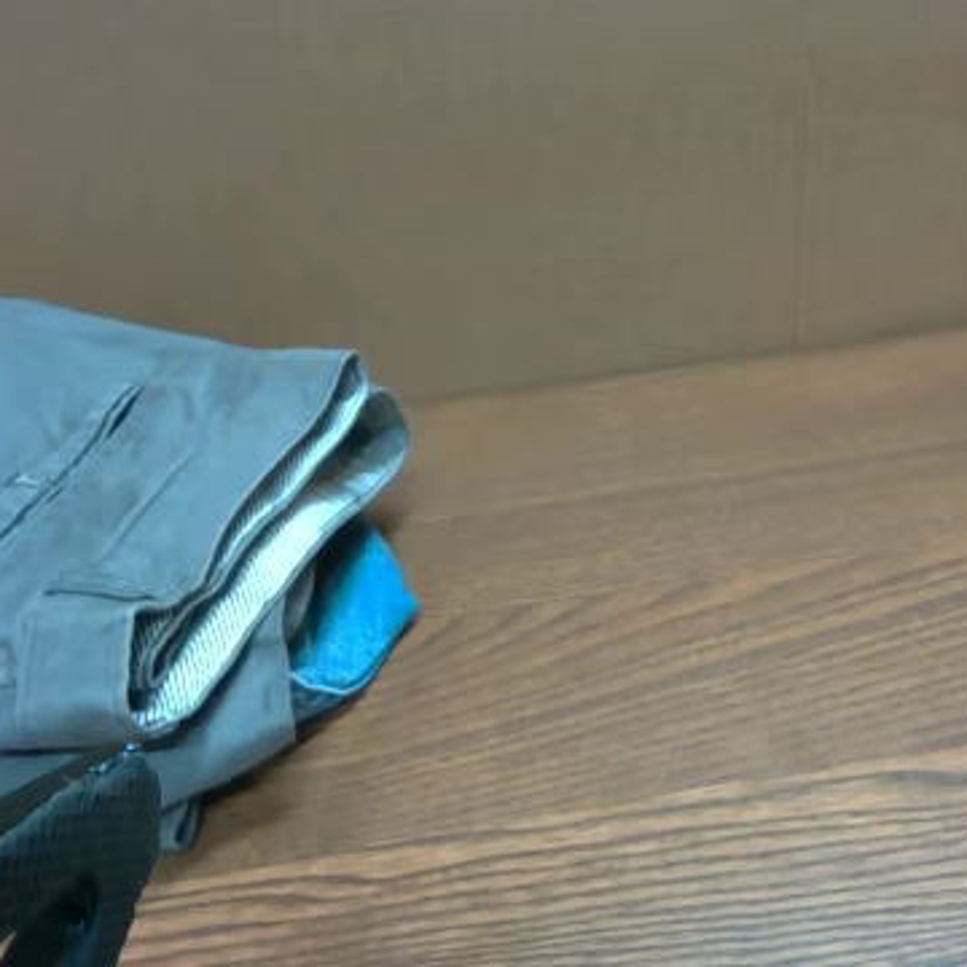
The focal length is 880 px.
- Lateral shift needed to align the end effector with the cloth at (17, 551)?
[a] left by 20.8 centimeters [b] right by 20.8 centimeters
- [a] left by 20.8 centimeters
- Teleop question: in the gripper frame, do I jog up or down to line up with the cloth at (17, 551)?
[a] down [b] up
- [a] down
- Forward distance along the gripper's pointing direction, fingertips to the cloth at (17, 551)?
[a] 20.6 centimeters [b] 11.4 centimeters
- [a] 20.6 centimeters
